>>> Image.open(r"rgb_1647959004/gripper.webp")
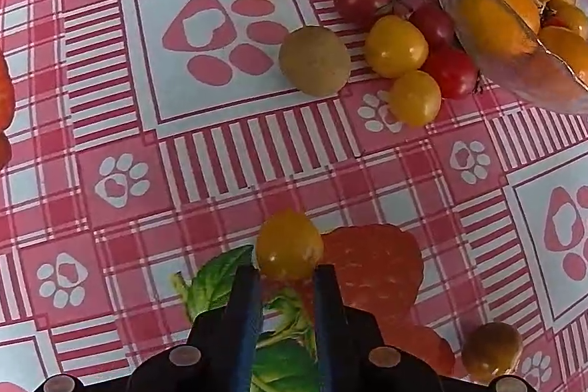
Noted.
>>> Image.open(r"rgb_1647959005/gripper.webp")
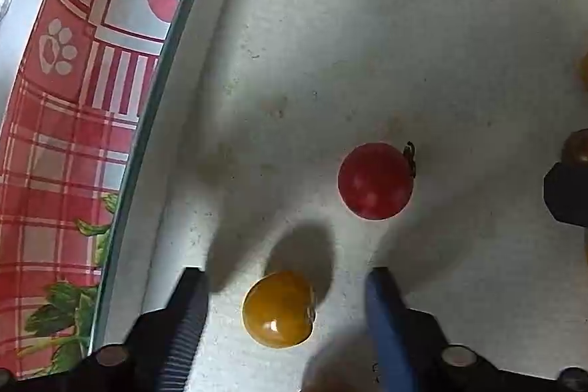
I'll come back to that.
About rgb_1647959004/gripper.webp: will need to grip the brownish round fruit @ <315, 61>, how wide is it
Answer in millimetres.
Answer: Approximately 26 mm.
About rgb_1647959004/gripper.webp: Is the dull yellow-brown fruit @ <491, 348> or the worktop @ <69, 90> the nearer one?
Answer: The dull yellow-brown fruit is nearer the lens.
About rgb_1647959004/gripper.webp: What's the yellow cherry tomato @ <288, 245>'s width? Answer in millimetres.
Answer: roughly 21 mm
